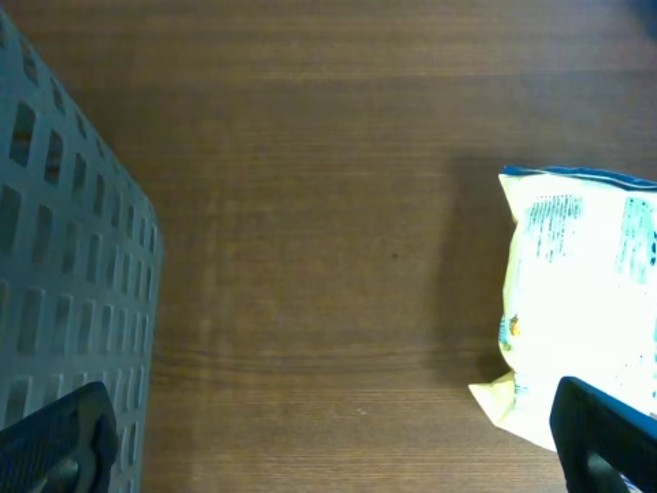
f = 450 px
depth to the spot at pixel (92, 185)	24.3 centimeters.
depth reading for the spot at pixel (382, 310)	37.1 centimeters.
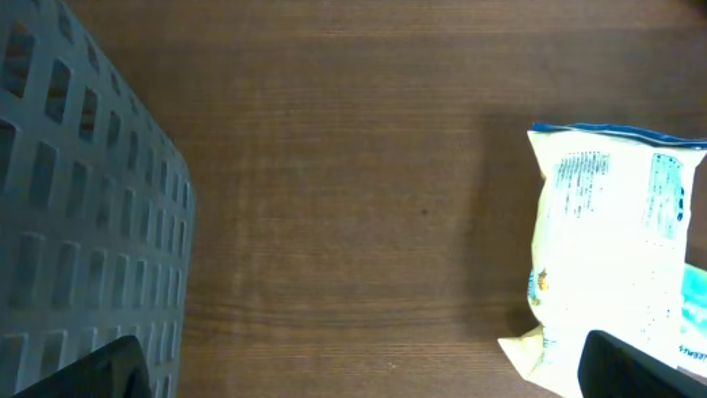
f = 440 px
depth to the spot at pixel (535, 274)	31.4 centimeters.
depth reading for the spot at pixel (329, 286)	37.1 centimeters.
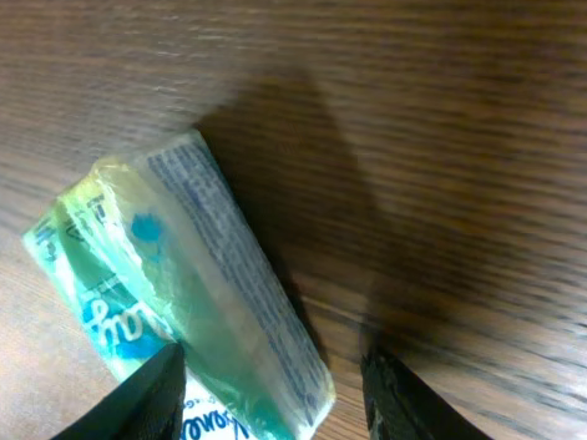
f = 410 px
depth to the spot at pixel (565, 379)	7.9 centimeters.
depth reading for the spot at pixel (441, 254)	8.0 centimeters.
